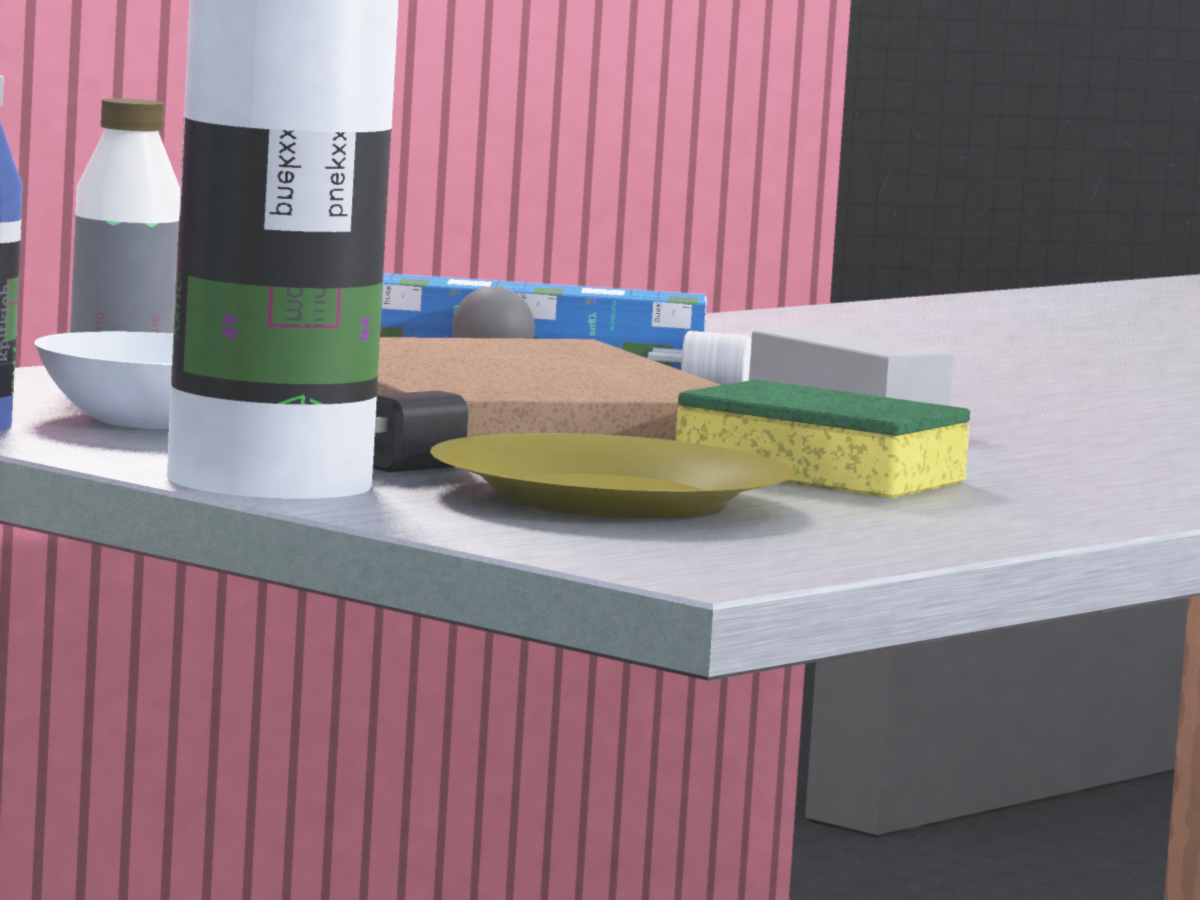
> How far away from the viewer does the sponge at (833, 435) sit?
The camera sees the sponge at (833, 435) at a depth of 2.10 m.
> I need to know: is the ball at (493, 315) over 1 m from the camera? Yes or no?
yes
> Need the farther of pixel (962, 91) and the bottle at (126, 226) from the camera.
Of pixel (962, 91) and the bottle at (126, 226), the one sitting further away is pixel (962, 91).
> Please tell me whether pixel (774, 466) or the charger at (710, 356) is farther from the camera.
Checking pixel (774, 466) against the charger at (710, 356), the farther from the camera turns out to be the charger at (710, 356).
